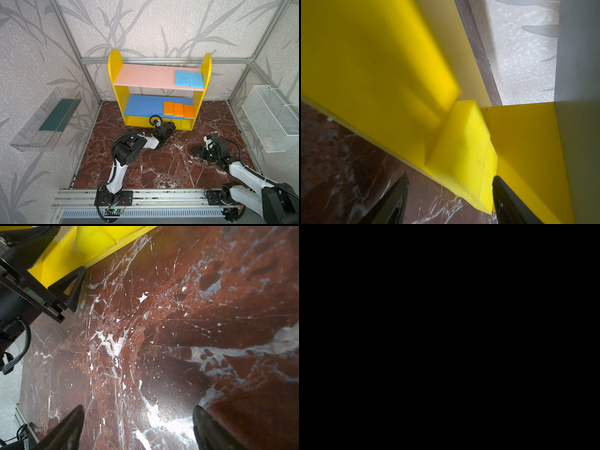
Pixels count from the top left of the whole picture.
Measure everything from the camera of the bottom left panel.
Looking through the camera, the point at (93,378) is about twenty-one centimetres away.
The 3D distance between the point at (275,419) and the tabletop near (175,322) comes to nine centimetres.
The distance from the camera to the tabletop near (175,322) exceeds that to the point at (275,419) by four centimetres.
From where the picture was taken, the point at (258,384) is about ten centimetres away.
